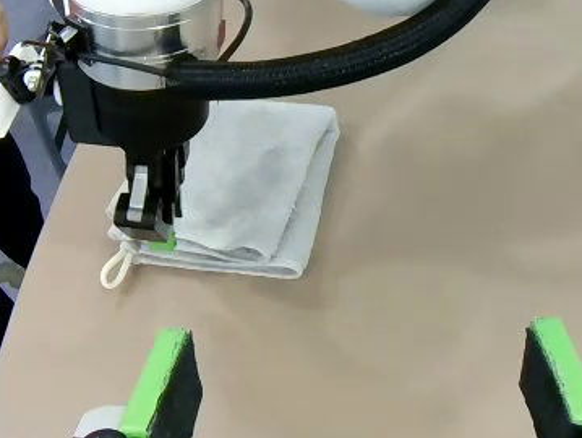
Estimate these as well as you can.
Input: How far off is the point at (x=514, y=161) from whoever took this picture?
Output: 51.7 centimetres
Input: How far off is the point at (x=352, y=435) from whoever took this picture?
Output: 40.9 centimetres
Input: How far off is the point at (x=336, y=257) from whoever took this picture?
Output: 49.3 centimetres
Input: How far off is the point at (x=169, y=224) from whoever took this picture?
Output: 40.7 centimetres
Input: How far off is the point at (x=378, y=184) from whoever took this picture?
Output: 52.6 centimetres
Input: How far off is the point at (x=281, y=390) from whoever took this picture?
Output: 43.6 centimetres
